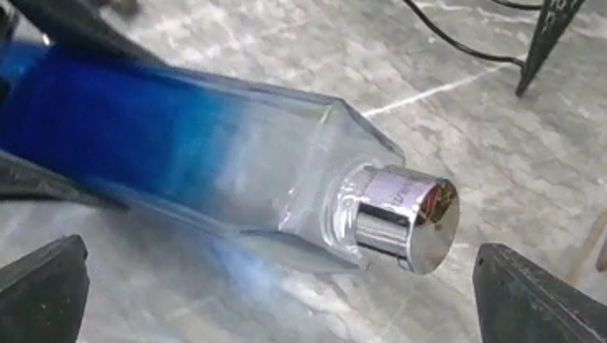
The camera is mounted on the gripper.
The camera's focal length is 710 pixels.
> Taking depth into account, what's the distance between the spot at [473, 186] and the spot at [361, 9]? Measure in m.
0.134 m
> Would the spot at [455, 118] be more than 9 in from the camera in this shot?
yep
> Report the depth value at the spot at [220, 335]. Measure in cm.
39.0 cm
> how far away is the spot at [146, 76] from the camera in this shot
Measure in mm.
303 mm
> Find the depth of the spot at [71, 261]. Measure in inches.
5.5 in
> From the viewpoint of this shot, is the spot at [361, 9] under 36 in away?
yep
